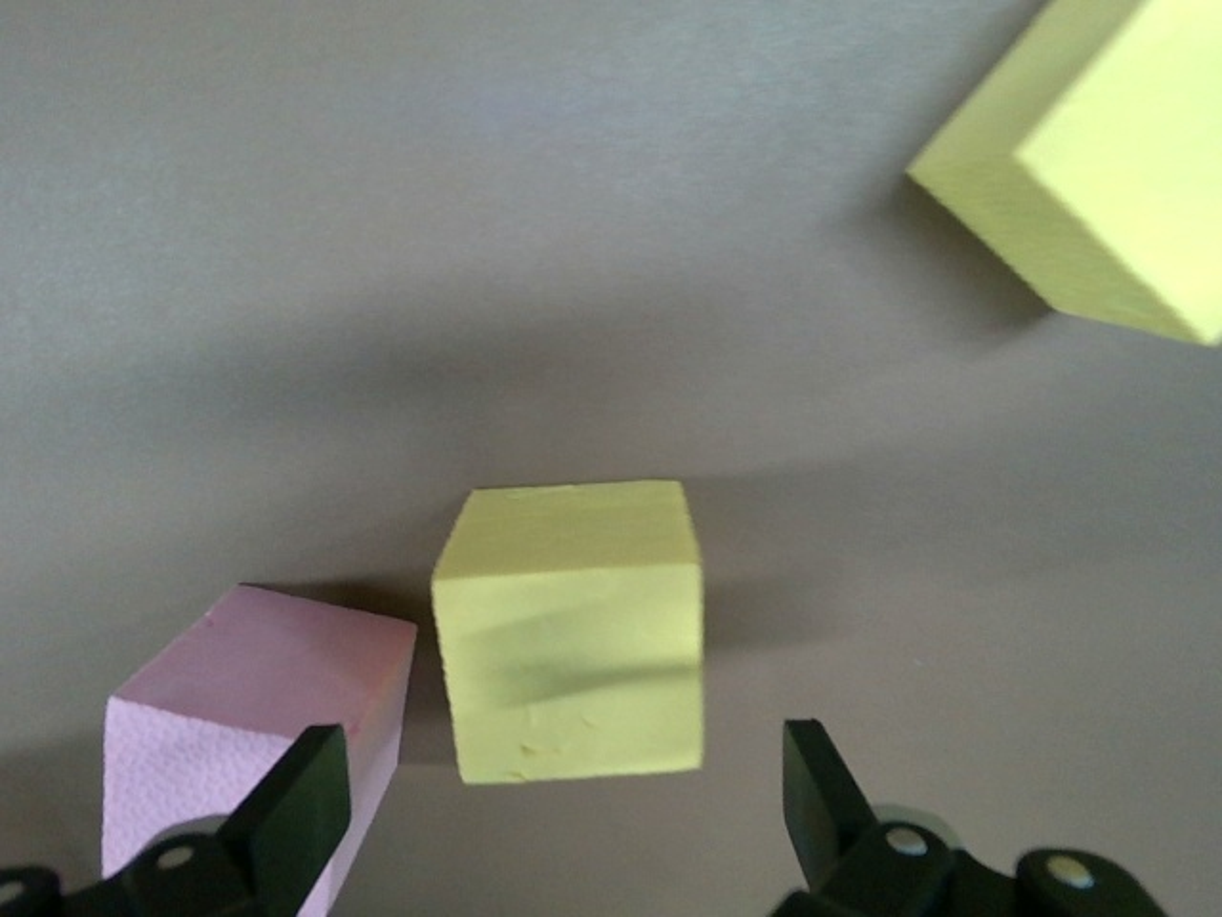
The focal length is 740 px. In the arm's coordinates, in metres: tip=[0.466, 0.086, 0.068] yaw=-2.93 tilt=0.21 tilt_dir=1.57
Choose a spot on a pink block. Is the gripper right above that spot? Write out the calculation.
Pink block: pixel (273, 663)
Going straight down, the gripper lands at: (572, 692)
Offset right in the image: about -0.086 m
Offset up in the image: about -0.009 m, after correcting for the viewing angle (in raw pixels, the point is above the landing spot)
Image right, in the arm's axes = (cos(yaw), sin(yaw)) = (cos(-2.93), sin(-2.93)) = (-0.978, -0.210)
Image up, in the arm's axes = (-sin(yaw), cos(yaw)) = (0.210, -0.978)
Move = offset right * image right + offset up * image up = -0.086 * (-0.978, -0.210) + (-0.009) * (0.210, -0.978) = (0.082, 0.027) m
Goal = tip + move = (0.466, 0.086) + (0.082, 0.027) = (0.548, 0.113) m
Length of the move = sqrt(0.082^2 + 0.027^2) = 0.086 m
Lined up (within 0.02 m)? 0.086 >= 0.02, so no
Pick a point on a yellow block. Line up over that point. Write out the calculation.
Yellow block: pixel (566, 587)
Going straight down, the gripper lands at: (572, 692)
Offset right in the image: about 0.000 m
Offset up in the image: about 0.028 m
Image right, in the arm's axes = (cos(yaw), sin(yaw)) = (cos(-2.93), sin(-2.93)) = (-0.978, -0.210)
Image up, in the arm's axes = (-sin(yaw), cos(yaw)) = (0.210, -0.978)
Move = offset right * image right + offset up * image up = 0.000 * (-0.978, -0.210) + 0.028 * (0.210, -0.978) = (0.006, -0.027) m
Goal = tip + move = (0.466, 0.086) + (0.006, -0.027) = (0.472, 0.059) m
Length of the move = sqrt(0.006^2 + (-0.027)^2) = 0.028 m
Lined up already (within 0.02 m)? 0.028 >= 0.02, so no
